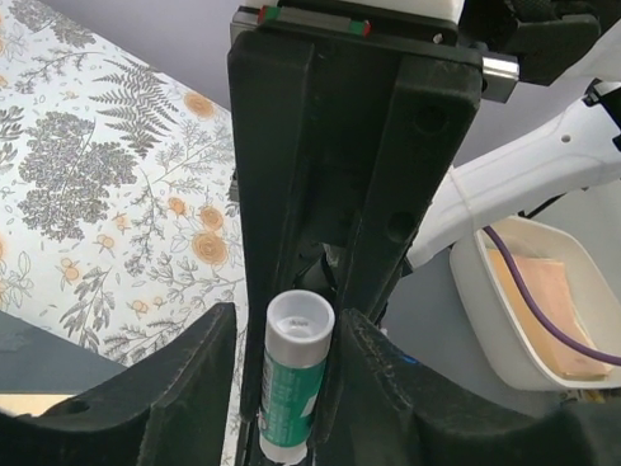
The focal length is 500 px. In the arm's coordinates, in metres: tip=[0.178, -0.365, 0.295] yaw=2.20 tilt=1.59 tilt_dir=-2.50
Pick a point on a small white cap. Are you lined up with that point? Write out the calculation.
Small white cap: pixel (299, 315)
Spot straight below the gripper: (286, 316)
Error right in the picture ~ 0.000 m
Error up in the picture ~ -0.004 m
Picture right, in the arm's axes = (cos(yaw), sin(yaw)) = (cos(2.20), sin(2.20)) = (-0.589, 0.808)
Picture up, in the arm's axes = (-sin(yaw), cos(yaw)) = (-0.808, -0.589)
Move = error right * picture right + error up * picture up = 0.000 * (-0.589, 0.808) + (-0.004) * (-0.808, -0.589) = (0.003, 0.002) m
Target = tip + move = (0.178, -0.365) + (0.003, 0.002) = (0.181, -0.363) m
Distance to move = sqrt(0.003**2 + 0.002**2) = 0.004 m
Lined up (within 0.02 m)? 0.004 < 0.02, so yes
